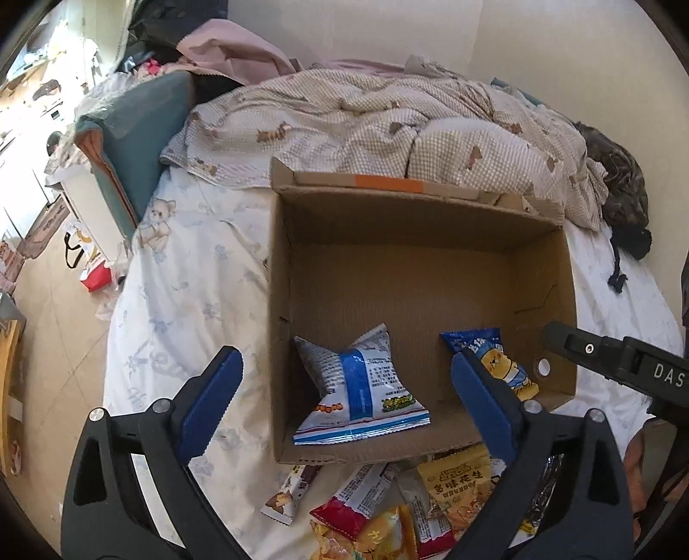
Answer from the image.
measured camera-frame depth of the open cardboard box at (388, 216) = 21.1 cm
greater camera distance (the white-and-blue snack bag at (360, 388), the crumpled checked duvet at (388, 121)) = The crumpled checked duvet
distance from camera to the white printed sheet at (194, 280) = 30.6 cm
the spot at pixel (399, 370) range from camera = 24.9 cm
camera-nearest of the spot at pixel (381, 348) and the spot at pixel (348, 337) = The spot at pixel (381, 348)
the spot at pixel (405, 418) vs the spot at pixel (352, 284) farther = The spot at pixel (352, 284)
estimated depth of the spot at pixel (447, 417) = 20.7 cm
